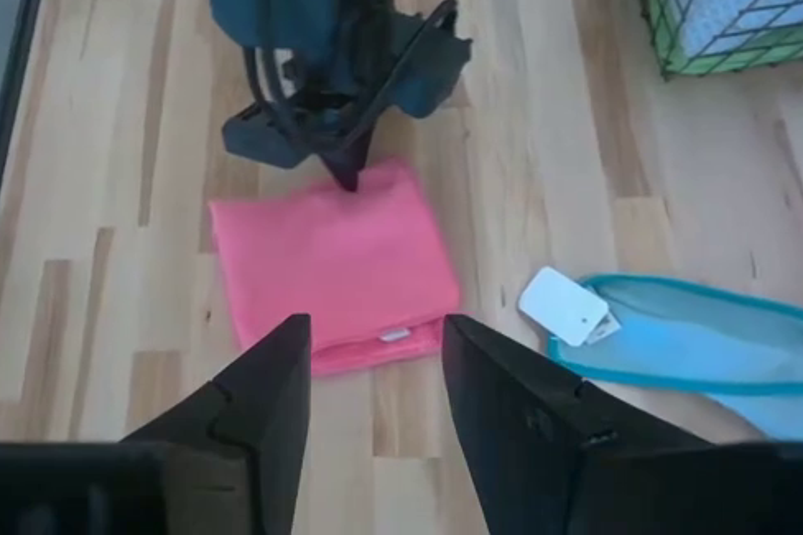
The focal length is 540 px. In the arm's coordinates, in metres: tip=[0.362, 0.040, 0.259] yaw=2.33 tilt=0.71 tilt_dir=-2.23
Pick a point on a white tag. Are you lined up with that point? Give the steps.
White tag: at (560, 303)
Going straight down, the gripper lands at: (393, 404)
Error right in the image ≈ 0.113 m
Error up in the image ≈ 0.062 m
Image right, in the arm's axes = (cos(yaw), sin(yaw)) = (cos(2.33), sin(2.33)) = (-0.688, 0.725)
Image up, in the arm's axes = (-sin(yaw), cos(yaw)) = (-0.725, -0.688)
Move = error right * image right + error up * image up = 0.113 * (-0.688, 0.725) + 0.062 * (-0.725, -0.688) = (-0.123, 0.039) m
Target = tip + move = (0.362, 0.040) + (-0.123, 0.039) = (0.239, 0.079) m
Length of the move = sqrt((-0.123)^2 + 0.039^2) = 0.129 m
Lined up (within 0.02 m)? 0.129 >= 0.02, so no
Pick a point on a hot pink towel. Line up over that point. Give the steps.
Hot pink towel: at (333, 254)
Going straight down, the gripper lands at: (393, 404)
Error right in the image ≈ -0.040 m
Error up in the image ≈ 0.106 m
Image right, in the arm's axes = (cos(yaw), sin(yaw)) = (cos(2.33), sin(2.33)) = (-0.688, 0.725)
Image up, in the arm's axes = (-sin(yaw), cos(yaw)) = (-0.725, -0.688)
Move = error right * image right + error up * image up = -0.040 * (-0.688, 0.725) + 0.106 * (-0.725, -0.688) = (-0.049, -0.102) m
Target = tip + move = (0.362, 0.040) + (-0.049, -0.102) = (0.313, -0.062) m
Length of the move = sqrt((-0.049)^2 + (-0.102)^2) = 0.113 m
Lined up already (within 0.02 m)? 0.113 >= 0.02, so no
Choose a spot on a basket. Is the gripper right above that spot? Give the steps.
Basket: at (746, 9)
Going straight down, the gripper lands at: (393, 404)
Error right in the image ≈ 0.222 m
Error up in the image ≈ 0.222 m
Image right, in the arm's axes = (cos(yaw), sin(yaw)) = (cos(2.33), sin(2.33)) = (-0.688, 0.725)
Image up, in the arm's axes = (-sin(yaw), cos(yaw)) = (-0.725, -0.688)
Move = error right * image right + error up * image up = 0.222 * (-0.688, 0.725) + 0.222 * (-0.725, -0.688) = (-0.314, 0.008) m
Target = tip + move = (0.362, 0.040) + (-0.314, 0.008) = (0.048, 0.048) m
Length of the move = sqrt((-0.314)^2 + 0.008^2) = 0.314 m
Lined up (within 0.02 m)? 0.314 >= 0.02, so no
